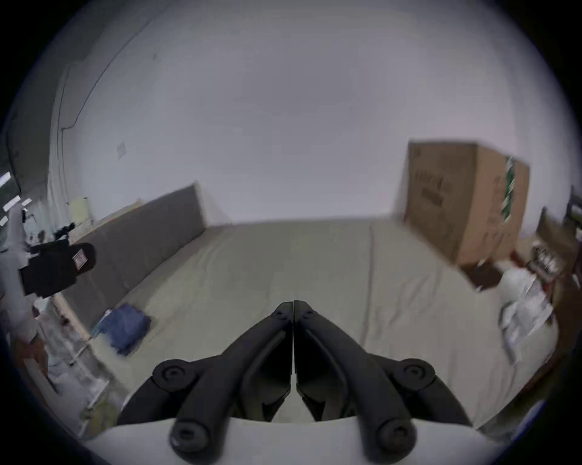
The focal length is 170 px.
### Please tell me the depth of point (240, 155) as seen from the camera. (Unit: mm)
Somewhere near 1044 mm.

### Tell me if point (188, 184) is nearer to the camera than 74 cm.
No.

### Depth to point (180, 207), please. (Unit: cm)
99.0 cm from the camera.

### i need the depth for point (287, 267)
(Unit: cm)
The depth is 68.4 cm.

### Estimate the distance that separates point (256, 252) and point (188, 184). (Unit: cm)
Just about 89.5 cm.

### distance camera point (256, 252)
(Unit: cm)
Somewhere near 82.7 cm.

